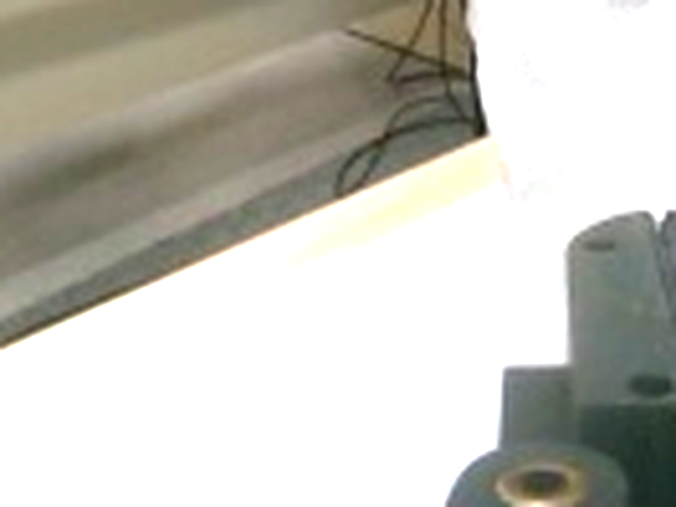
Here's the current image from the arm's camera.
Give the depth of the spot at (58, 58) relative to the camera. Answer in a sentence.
The spot at (58, 58) appears at a camera distance of 1644 mm.
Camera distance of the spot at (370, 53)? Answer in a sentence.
The spot at (370, 53) sits 2496 mm from the camera.
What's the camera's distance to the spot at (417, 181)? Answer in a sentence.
The scene depth at the spot at (417, 181) is 588 mm.
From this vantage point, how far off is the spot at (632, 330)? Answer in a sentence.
Seen from the camera, the spot at (632, 330) lies at a depth of 90 mm.
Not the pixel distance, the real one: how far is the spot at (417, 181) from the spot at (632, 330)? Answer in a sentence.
Between the spot at (417, 181) and the spot at (632, 330), the distance is 501 mm.
